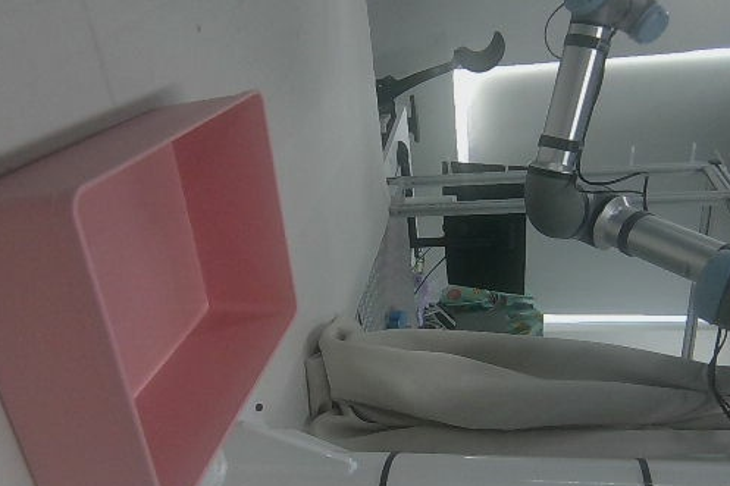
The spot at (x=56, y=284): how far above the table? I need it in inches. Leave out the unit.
3.0
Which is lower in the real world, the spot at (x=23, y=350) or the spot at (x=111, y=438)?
spot at (x=23, y=350)
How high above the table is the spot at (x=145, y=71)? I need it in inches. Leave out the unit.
0.0
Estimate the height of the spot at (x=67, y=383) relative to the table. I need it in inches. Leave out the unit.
2.3
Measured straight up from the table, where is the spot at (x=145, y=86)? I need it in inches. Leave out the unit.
0.0
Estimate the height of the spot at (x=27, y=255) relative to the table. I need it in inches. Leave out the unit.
2.4
